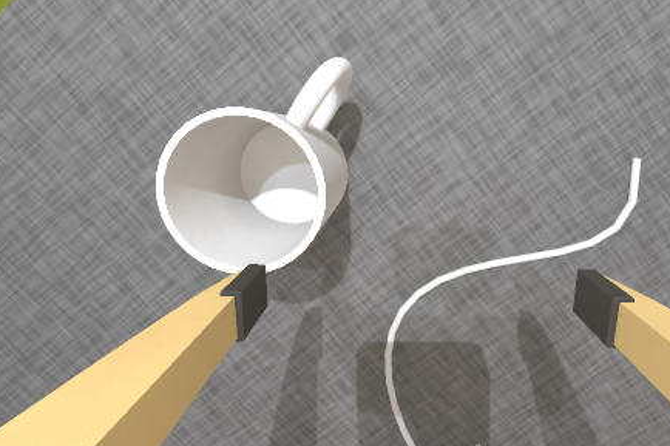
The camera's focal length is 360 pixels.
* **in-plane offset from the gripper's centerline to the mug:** Left by 9.4 cm and up by 2.4 cm
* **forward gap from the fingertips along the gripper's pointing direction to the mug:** 9.8 cm
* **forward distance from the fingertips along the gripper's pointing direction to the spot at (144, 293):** 9.9 cm
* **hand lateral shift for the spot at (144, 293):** Left by 17.4 cm
